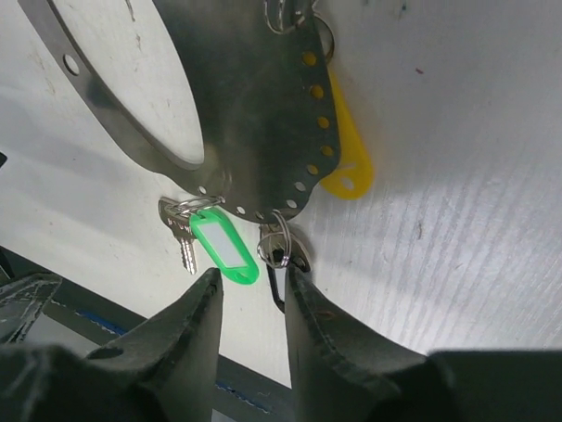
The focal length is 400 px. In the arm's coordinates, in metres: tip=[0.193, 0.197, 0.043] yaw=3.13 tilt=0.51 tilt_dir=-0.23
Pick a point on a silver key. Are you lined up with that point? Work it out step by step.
Silver key: pixel (175, 220)
Spot straight below the gripper: (280, 235)
Offset right in the image ~ -0.058 m
Offset up in the image ~ -0.020 m (measured in the arm's xy plane; from this camera angle, the point appears above the landing spot)
Image right, in the arm's axes = (cos(yaw), sin(yaw)) = (cos(3.13), sin(3.13)) = (-1.000, 0.012)
Image up, in the arm's axes = (-sin(yaw), cos(yaw)) = (-0.012, -1.000)
Move = offset right * image right + offset up * image up = -0.058 * (-1.000, 0.012) + (-0.020) * (-0.012, -1.000) = (0.058, 0.019) m
New position = tip + move = (0.193, 0.197) + (0.058, 0.019) = (0.251, 0.216) m
Distance to move = sqrt(0.058**2 + 0.019**2) = 0.061 m
Lined up (within 0.02 m)? 0.061 >= 0.02, so no
